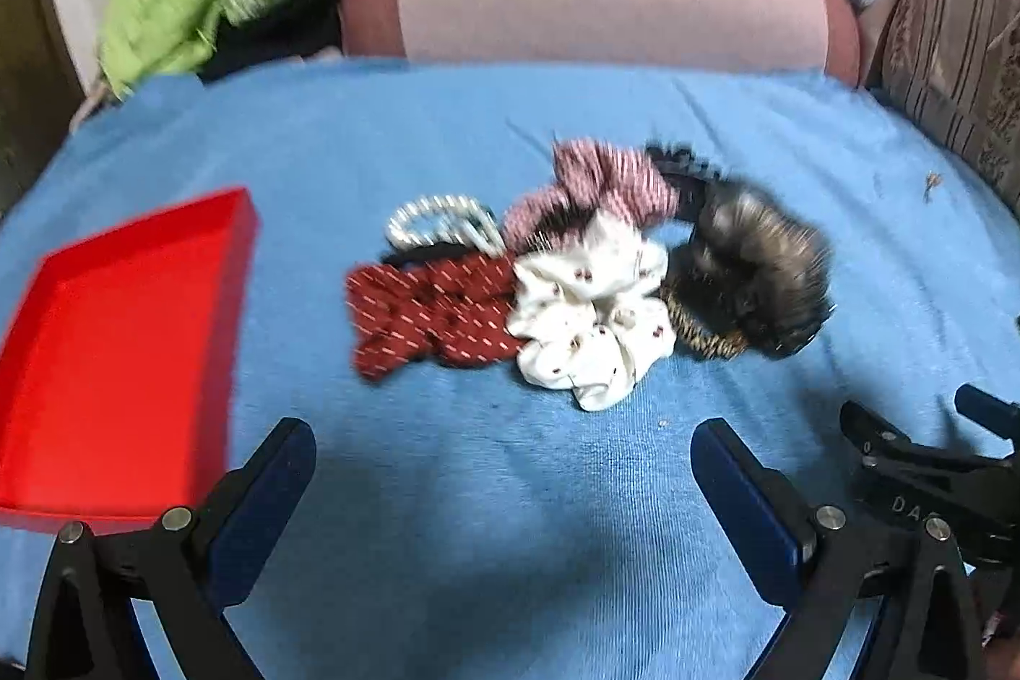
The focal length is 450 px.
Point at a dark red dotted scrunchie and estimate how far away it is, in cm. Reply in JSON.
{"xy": [429, 316], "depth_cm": 20.0}
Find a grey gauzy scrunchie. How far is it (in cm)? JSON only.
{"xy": [754, 266], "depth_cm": 17.4}
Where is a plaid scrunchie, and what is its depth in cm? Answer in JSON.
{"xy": [595, 186], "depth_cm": 23.8}
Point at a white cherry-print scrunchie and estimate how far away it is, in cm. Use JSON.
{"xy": [591, 316], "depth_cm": 19.5}
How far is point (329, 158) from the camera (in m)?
0.351
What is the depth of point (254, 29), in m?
0.501
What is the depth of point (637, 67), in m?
0.513
